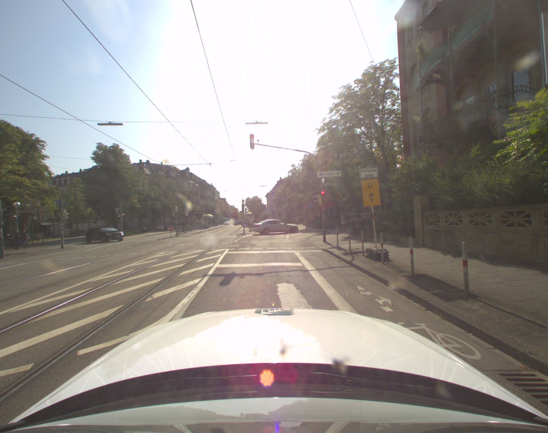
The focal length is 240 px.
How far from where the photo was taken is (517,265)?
574 cm

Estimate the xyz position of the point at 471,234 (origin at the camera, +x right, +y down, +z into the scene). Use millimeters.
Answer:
(5986, 559, 7387)

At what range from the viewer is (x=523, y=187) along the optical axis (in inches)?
246

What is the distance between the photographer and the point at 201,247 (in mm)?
14445

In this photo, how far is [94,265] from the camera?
918 centimetres

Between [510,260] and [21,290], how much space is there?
12.3 m

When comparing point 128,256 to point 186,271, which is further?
point 128,256

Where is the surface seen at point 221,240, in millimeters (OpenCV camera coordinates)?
(-4182, 1864, 18734)

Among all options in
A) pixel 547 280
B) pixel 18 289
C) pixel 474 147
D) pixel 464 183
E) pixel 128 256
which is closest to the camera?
pixel 547 280

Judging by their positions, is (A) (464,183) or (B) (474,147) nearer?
(A) (464,183)

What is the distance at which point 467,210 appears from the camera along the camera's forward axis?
7.47 meters

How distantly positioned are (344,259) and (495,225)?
4.21 meters

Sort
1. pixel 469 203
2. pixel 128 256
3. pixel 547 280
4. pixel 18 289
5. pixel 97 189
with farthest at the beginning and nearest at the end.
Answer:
1. pixel 97 189
2. pixel 128 256
3. pixel 469 203
4. pixel 18 289
5. pixel 547 280

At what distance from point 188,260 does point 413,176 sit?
381 inches

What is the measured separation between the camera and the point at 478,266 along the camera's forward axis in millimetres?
5913

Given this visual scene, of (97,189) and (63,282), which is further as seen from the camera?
(97,189)

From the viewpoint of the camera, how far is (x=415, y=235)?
988 cm

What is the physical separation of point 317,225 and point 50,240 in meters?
42.3

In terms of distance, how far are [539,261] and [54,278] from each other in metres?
13.0

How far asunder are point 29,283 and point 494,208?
43.2 feet

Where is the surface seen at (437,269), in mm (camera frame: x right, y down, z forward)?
(4064, 1297, 6034)

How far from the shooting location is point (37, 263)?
1153 centimetres

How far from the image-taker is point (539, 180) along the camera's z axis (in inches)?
240
